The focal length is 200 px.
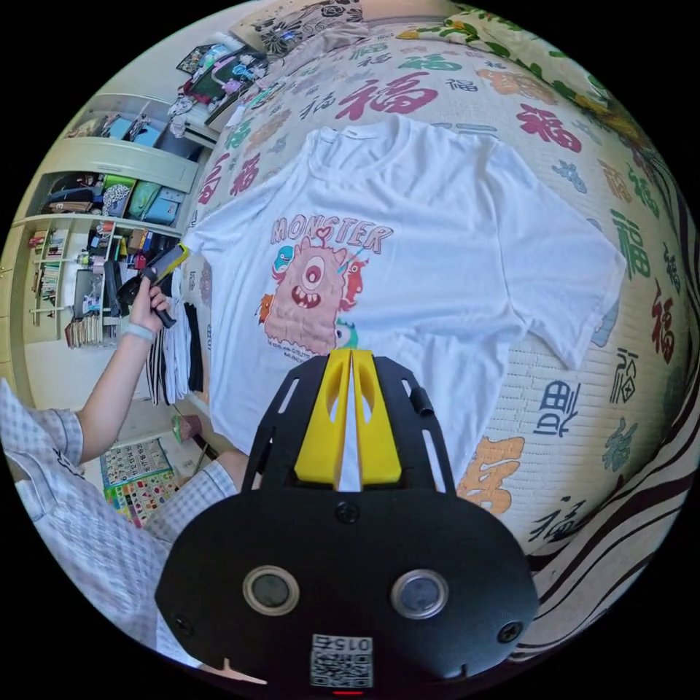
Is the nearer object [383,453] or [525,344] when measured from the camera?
[383,453]

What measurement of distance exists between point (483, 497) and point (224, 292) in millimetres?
654

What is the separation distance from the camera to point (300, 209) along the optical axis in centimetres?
30.0

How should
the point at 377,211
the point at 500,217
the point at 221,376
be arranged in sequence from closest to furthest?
1. the point at 500,217
2. the point at 377,211
3. the point at 221,376

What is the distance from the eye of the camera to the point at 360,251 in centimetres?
26.1

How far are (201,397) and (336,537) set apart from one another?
715 millimetres

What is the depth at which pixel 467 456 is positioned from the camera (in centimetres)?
22.5

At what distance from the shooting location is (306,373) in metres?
0.097

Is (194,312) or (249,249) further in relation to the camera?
(194,312)

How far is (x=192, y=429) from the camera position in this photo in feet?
5.350

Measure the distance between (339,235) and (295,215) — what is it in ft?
0.368

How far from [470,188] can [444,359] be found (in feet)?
0.755

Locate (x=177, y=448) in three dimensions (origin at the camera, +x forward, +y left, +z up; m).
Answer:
(1.448, 1.715, -0.925)

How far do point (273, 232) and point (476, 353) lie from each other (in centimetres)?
39.6

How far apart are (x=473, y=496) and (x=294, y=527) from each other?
31.0cm

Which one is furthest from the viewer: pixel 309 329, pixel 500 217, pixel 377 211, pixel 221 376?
pixel 221 376

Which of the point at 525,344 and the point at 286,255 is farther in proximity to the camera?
the point at 286,255

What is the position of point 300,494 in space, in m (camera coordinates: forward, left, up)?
(0.048, 0.014, -0.038)

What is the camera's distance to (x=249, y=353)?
398mm

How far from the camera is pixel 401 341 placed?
25.2 centimetres

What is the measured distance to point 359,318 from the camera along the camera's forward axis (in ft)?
0.895

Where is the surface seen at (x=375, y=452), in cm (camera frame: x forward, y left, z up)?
(6.5, -0.8, -3.3)

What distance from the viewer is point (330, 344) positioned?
29.8cm
